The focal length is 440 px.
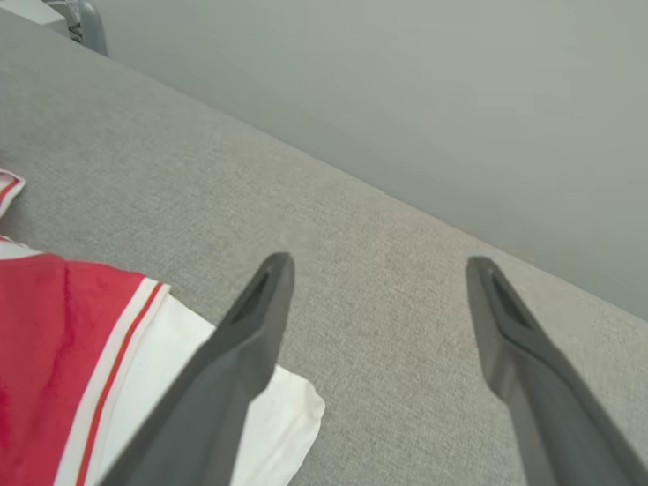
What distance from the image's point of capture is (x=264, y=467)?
0.221m

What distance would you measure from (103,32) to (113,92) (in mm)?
457

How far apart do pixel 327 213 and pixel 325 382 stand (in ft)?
0.467

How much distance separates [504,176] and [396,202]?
21.9 cm

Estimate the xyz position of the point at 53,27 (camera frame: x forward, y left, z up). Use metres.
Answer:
(0.825, 0.506, 0.403)

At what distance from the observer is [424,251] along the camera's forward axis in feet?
1.129

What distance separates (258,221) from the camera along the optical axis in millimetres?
329

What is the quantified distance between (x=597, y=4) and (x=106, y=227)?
453 millimetres

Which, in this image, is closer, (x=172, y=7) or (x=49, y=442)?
(x=49, y=442)

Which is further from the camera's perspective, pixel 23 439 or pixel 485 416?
pixel 485 416

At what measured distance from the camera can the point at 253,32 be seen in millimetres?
588

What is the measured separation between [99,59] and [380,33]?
12.00 inches

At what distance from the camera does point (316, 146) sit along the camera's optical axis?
66.4 centimetres

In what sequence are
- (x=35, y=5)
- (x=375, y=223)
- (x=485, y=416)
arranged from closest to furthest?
1. (x=485, y=416)
2. (x=375, y=223)
3. (x=35, y=5)

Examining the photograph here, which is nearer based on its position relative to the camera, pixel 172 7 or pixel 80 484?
pixel 80 484

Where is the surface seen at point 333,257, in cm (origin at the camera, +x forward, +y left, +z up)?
(31.9, -0.8, -1.1)

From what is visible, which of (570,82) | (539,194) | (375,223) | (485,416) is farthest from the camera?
(539,194)

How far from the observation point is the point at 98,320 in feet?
0.836

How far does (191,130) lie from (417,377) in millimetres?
282

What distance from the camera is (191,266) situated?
0.291m

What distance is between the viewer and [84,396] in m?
0.232

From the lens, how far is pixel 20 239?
0.932 feet

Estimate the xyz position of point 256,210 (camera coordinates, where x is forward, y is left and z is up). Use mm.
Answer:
(336, 51, 25)
